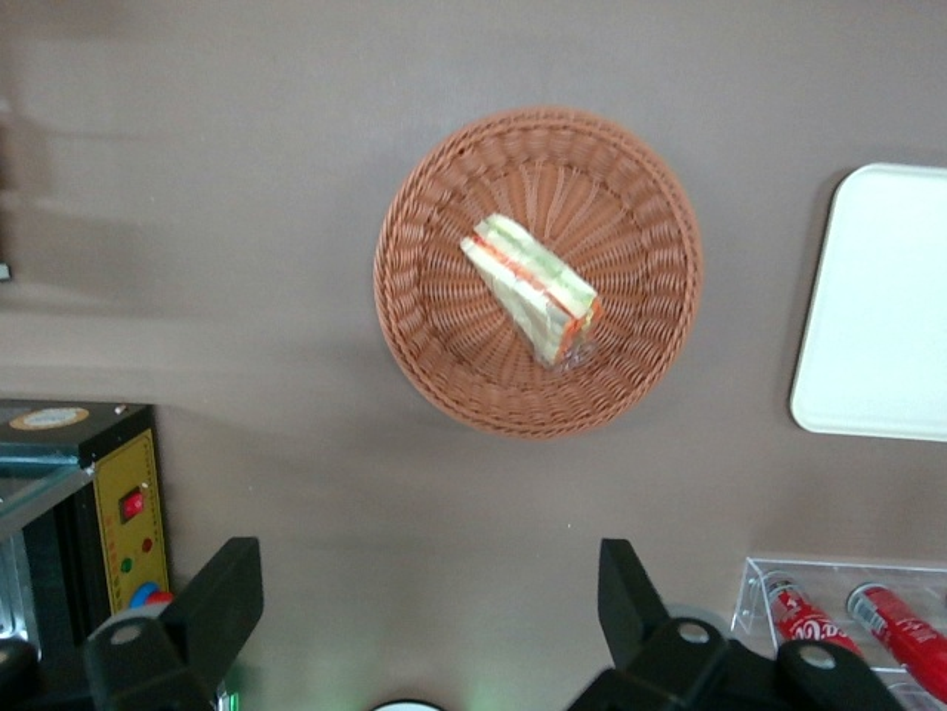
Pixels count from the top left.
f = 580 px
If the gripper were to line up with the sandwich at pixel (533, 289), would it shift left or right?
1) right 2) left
1
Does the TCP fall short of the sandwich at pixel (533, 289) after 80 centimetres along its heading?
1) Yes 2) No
2
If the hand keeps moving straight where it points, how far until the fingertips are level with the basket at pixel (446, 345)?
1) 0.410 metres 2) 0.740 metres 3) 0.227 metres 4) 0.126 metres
1
